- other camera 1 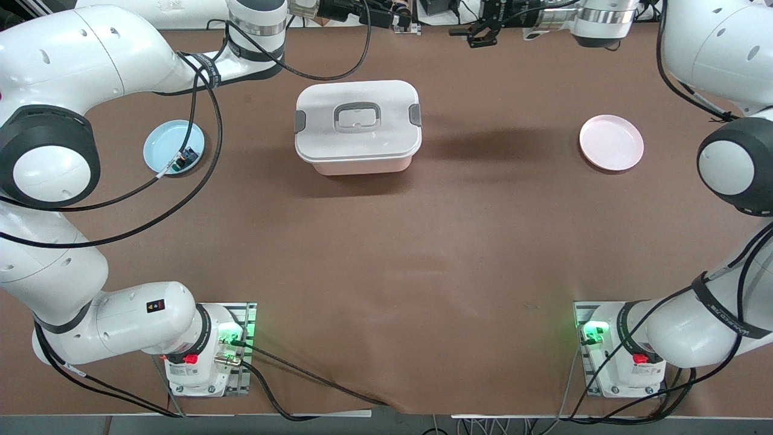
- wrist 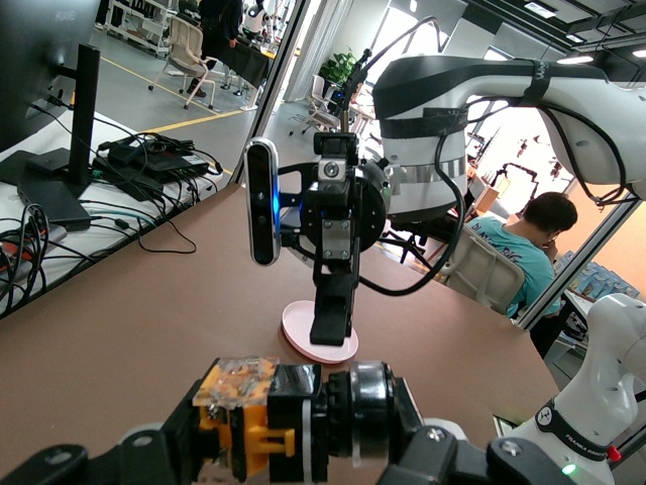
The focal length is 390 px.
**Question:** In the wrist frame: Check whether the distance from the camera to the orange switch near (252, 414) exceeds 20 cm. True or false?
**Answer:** false

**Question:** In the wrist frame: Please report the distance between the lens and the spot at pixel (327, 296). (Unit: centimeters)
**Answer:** 33.0

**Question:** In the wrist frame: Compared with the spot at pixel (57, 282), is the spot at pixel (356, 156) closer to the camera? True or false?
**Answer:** true

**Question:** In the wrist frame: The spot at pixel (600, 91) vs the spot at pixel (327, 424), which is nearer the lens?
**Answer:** spot at pixel (327, 424)

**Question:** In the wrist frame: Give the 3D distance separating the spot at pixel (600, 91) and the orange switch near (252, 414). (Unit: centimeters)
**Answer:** 45.6

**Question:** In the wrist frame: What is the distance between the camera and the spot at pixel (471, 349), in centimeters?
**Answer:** 117.5

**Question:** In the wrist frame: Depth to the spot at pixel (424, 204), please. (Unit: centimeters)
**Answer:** 42.0

